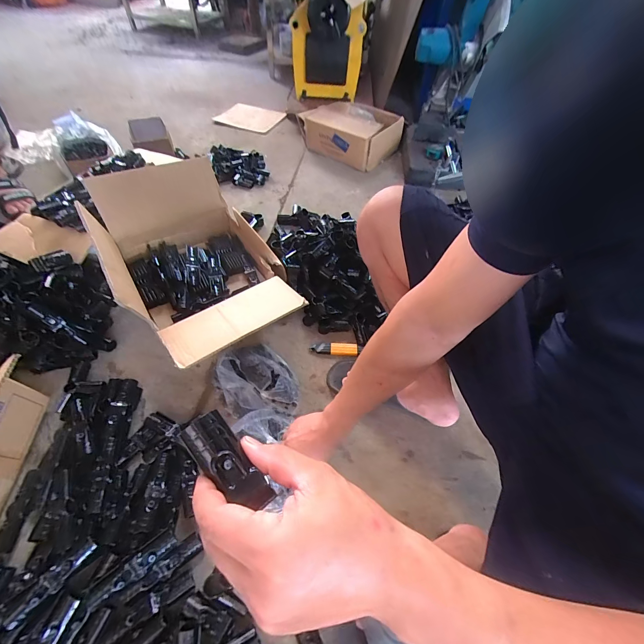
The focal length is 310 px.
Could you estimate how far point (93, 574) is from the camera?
0.509 meters

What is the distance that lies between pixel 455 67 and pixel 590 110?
74.9 cm

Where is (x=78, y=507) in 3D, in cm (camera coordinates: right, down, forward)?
(-43.3, 33.1, 55.9)

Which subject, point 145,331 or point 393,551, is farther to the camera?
point 145,331

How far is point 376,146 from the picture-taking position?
1.287 meters

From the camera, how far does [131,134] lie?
57.65 inches

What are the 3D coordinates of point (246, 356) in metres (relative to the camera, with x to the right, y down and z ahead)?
(-0.182, 0.083, 0.758)

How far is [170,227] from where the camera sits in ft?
2.886

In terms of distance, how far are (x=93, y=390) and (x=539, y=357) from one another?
2.809ft

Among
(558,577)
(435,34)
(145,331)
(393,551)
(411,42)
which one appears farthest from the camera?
(411,42)

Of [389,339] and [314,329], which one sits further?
[314,329]

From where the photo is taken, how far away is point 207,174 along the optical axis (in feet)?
2.821

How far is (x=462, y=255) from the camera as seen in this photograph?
1.062 feet

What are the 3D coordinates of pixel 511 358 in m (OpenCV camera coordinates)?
(0.248, 0.047, 0.412)

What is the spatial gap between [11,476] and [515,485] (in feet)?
2.831

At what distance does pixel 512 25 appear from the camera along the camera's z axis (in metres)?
1.393

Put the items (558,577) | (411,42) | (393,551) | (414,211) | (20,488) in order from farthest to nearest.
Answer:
(411,42) → (20,488) → (414,211) → (558,577) → (393,551)

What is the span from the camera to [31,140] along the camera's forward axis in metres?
1.490

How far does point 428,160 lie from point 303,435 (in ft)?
4.021

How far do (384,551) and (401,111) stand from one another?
190.3 centimetres

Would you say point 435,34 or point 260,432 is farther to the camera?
point 435,34

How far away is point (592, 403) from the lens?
0.319 meters

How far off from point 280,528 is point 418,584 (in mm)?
89
